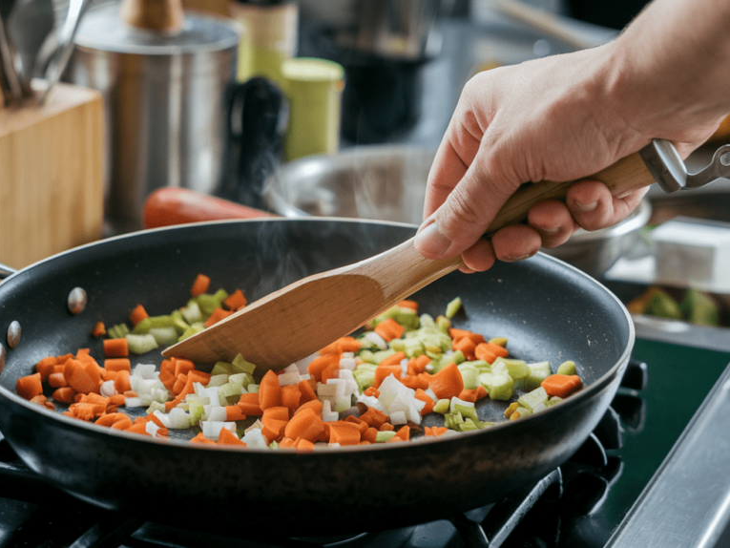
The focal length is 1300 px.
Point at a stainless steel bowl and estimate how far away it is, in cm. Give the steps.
Pixel: (405, 198)
Endpoints: (279, 171), (634, 242)
Span in the image = sqrt((634 - 279)^2 + (242 - 171)^2) = 362 px
Actual span ≈ 23.7 cm
Distance = focal length * actual span / span in the image = 1300 * 23.7 / 362 = 85.1 cm
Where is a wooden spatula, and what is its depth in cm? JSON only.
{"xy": [402, 272], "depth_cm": 62.9}
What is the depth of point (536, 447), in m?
0.534
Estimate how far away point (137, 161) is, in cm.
83.7
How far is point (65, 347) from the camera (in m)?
0.671
